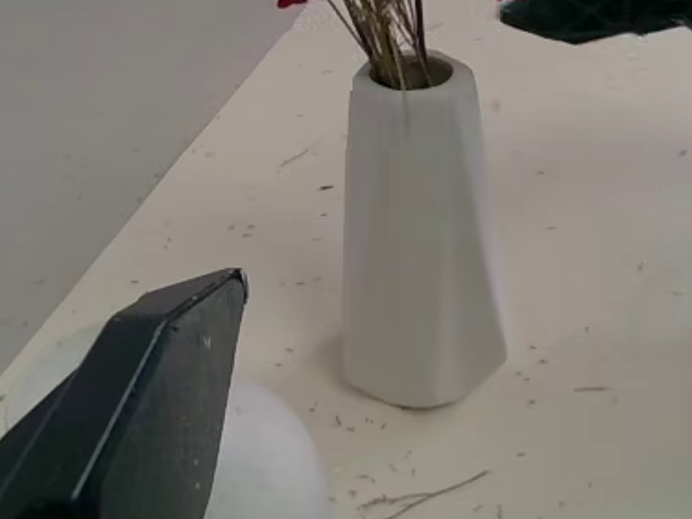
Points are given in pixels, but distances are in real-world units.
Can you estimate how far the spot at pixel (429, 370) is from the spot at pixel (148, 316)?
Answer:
22.7 centimeters.
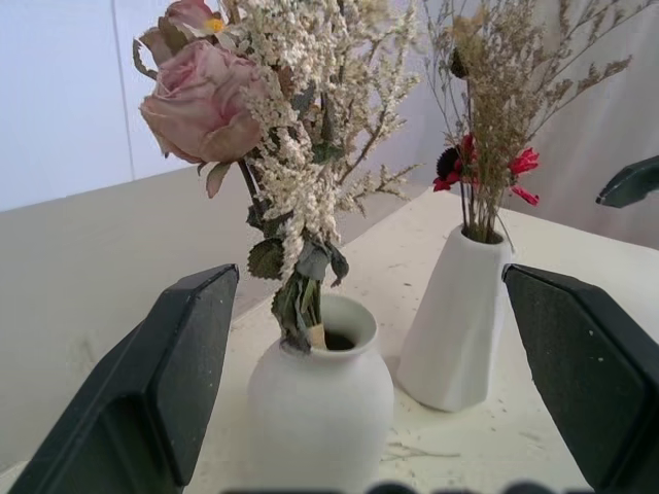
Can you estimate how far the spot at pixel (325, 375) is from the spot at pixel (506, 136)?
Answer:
17.4 centimeters.
